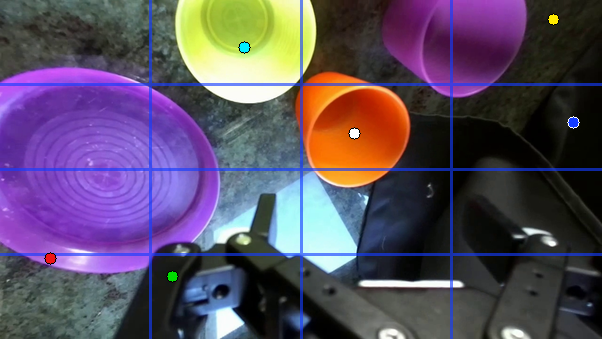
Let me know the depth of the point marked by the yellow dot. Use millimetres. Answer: 328
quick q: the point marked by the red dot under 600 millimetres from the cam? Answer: yes
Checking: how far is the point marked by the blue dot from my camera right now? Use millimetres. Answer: 375
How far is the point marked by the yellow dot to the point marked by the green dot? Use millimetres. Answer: 398
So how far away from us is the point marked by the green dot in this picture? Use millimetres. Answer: 96
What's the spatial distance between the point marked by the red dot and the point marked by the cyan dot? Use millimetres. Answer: 246
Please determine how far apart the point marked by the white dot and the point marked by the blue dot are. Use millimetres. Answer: 263
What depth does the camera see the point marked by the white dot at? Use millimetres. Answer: 293
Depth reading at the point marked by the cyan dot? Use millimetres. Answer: 271
